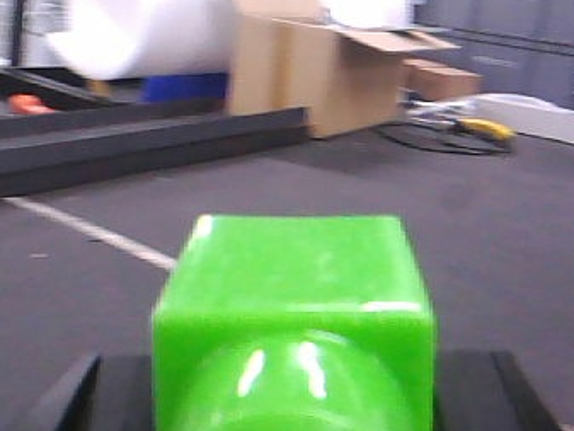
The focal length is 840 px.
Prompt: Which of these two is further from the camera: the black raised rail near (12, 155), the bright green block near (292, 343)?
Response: black raised rail

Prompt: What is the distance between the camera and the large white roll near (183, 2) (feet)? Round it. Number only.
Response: 6

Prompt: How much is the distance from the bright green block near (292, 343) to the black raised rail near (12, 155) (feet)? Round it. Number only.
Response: 4

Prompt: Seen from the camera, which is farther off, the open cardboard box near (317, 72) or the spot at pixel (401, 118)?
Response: spot at pixel (401, 118)

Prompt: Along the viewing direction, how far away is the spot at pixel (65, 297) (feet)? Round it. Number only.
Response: 3

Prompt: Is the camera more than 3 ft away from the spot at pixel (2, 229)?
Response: yes

